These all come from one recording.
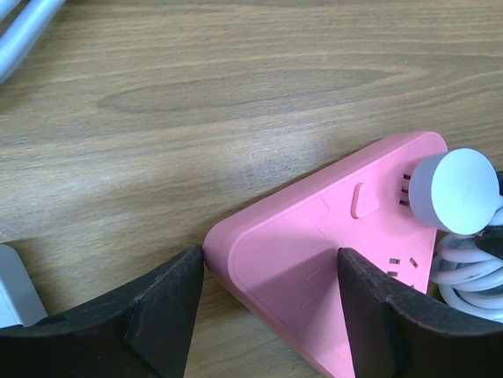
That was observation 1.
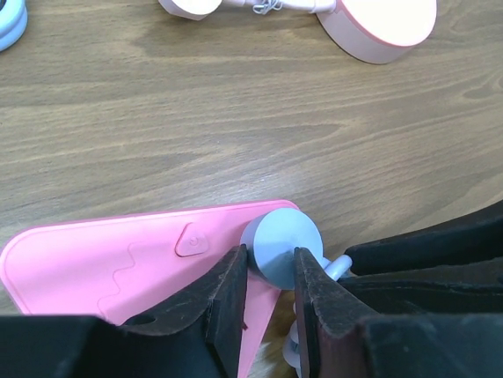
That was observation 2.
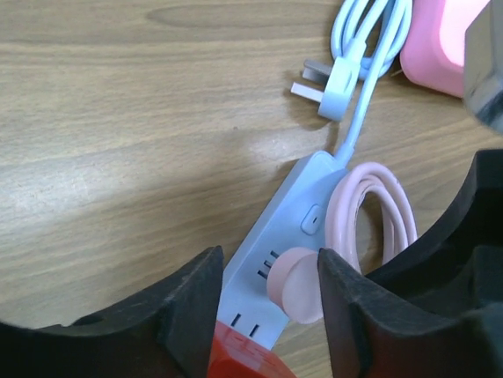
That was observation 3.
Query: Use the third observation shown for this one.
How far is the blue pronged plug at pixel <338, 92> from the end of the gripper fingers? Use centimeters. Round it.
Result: 11
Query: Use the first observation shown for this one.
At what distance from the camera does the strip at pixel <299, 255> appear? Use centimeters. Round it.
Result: 14
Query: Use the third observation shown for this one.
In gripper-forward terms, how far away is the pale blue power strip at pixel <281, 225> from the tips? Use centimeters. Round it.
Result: 4
